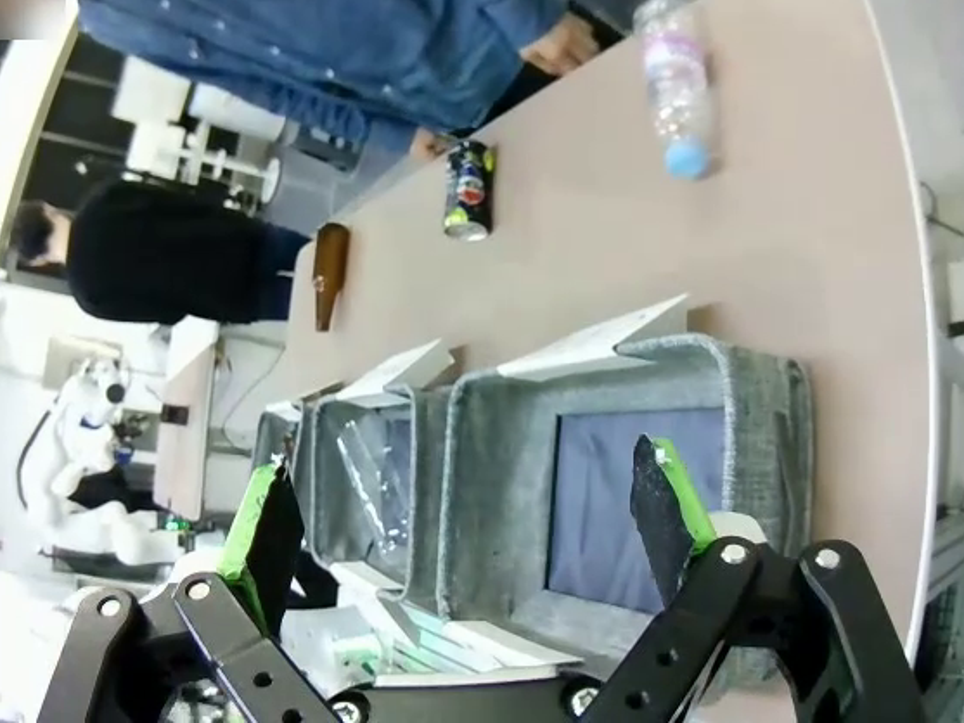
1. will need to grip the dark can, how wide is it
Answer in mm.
About 55 millimetres, judging by the image.
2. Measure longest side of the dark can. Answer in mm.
Approximately 120 millimetres.
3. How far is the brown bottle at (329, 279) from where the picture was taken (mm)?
Looks like 1084 millimetres.
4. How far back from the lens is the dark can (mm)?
The dark can sits about 714 millimetres away.
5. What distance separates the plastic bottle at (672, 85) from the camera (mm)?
Its depth is about 462 millimetres.
